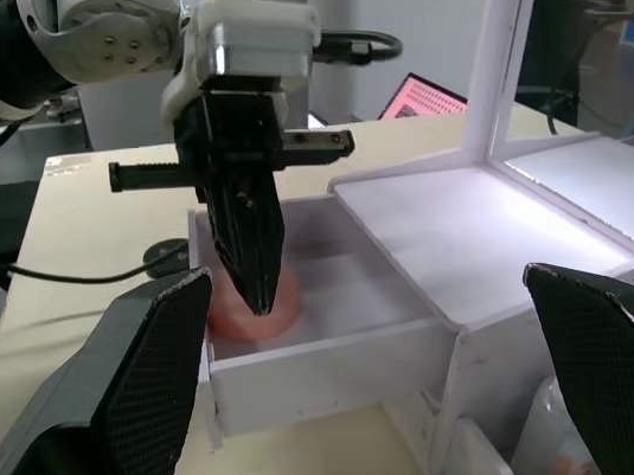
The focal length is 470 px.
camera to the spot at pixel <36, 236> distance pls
19.3 inches
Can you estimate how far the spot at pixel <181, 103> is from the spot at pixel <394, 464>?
9.1 inches
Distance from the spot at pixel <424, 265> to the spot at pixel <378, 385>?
2.5 inches
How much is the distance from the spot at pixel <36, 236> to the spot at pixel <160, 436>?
19.6 inches
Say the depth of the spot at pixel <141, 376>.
2.5 inches
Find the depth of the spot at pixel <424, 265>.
9.4 inches
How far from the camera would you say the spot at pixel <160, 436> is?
2.8 inches
